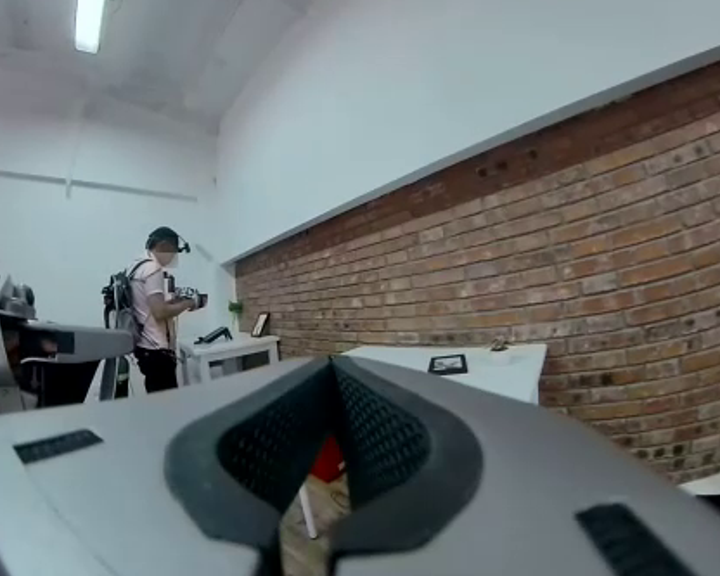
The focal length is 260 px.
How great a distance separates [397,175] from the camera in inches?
37.44

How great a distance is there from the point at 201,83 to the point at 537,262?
9.775 feet

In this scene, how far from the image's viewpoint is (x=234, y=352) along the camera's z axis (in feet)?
5.22

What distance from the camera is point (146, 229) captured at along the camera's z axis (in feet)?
6.21

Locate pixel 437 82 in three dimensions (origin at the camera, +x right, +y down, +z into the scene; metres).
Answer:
(0.309, -0.753, 0.767)

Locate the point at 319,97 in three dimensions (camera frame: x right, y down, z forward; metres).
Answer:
(-0.220, -1.063, 1.198)

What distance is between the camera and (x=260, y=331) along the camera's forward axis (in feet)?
6.23

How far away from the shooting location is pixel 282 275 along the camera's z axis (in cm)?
179.1

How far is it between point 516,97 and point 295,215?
120.9 centimetres

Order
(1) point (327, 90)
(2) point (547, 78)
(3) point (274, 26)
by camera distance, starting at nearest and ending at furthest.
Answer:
1. (2) point (547, 78)
2. (1) point (327, 90)
3. (3) point (274, 26)

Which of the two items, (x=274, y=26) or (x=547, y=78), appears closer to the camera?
(x=547, y=78)

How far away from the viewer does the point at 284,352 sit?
6.011 ft

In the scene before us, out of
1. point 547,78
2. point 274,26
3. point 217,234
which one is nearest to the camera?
point 547,78

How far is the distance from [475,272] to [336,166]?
2.602 feet

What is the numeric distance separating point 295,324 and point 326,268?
0.49 m

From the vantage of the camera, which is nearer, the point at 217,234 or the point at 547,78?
the point at 547,78

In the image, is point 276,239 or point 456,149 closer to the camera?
point 456,149

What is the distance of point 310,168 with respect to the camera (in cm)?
129.6

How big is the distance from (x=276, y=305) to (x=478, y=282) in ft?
4.69

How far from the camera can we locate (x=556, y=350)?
2.489ft

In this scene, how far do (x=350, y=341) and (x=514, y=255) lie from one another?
0.89 meters

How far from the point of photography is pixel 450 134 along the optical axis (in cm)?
77.9

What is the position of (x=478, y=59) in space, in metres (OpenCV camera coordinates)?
(0.439, -0.766, 0.650)
